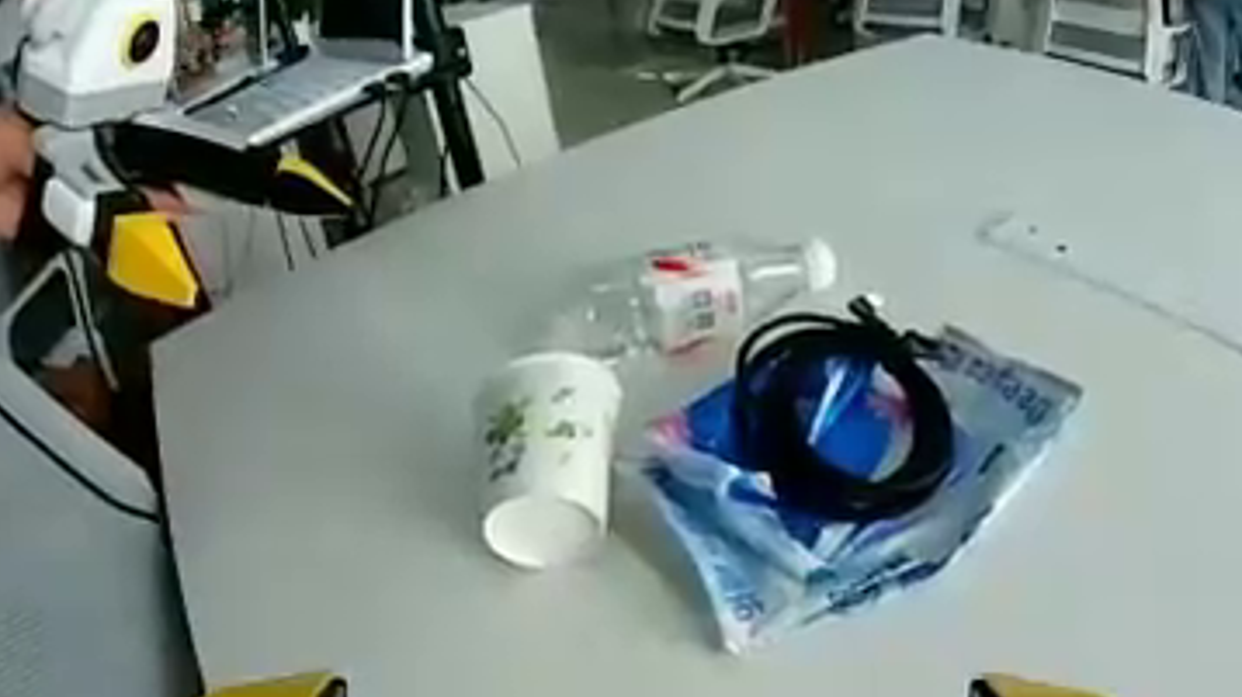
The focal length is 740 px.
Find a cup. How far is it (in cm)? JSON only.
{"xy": [546, 417], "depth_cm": 31.7}
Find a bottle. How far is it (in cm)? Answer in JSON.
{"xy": [685, 296], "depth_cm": 41.3}
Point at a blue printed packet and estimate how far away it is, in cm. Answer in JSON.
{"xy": [778, 570], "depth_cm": 28.0}
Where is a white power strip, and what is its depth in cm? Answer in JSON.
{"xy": [1115, 275], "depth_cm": 43.9}
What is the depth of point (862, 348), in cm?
34.8
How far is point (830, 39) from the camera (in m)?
3.093
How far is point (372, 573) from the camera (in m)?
0.329
